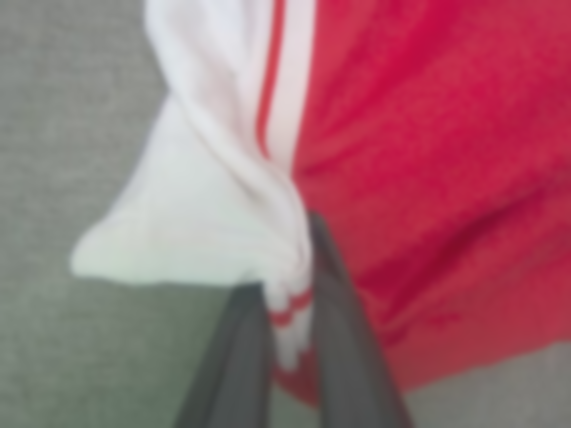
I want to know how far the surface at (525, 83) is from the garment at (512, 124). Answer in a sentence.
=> In the real scene, the surface at (525, 83) and the garment at (512, 124) are separated by 17 mm, point to point.
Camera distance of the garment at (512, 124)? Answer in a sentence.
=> Along the camera's viewing axis, the garment at (512, 124) is 123 mm out.
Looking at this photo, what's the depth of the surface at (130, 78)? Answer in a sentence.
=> In camera coordinates, the surface at (130, 78) has a depth of 113 mm.
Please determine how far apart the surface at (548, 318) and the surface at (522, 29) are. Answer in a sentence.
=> The distance separating the surface at (548, 318) and the surface at (522, 29) is roughly 106 mm.
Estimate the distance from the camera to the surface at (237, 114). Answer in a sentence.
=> From the look of it, the surface at (237, 114) is 109 mm from the camera.
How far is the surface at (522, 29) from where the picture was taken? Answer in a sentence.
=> The surface at (522, 29) has a depth from the camera of 126 mm.
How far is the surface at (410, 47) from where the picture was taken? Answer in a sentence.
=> Along the camera's viewing axis, the surface at (410, 47) is 122 mm out.
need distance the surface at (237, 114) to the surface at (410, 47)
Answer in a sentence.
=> As the crow flies, the surface at (237, 114) to the surface at (410, 47) is 64 mm.
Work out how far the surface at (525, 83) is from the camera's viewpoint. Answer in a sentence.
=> Seen from the camera, the surface at (525, 83) lies at a depth of 124 mm.
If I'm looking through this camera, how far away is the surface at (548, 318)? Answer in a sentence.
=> The surface at (548, 318) has a depth from the camera of 126 mm.
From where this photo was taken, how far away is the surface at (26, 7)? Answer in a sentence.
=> From where the picture was taken, the surface at (26, 7) is about 112 mm away.
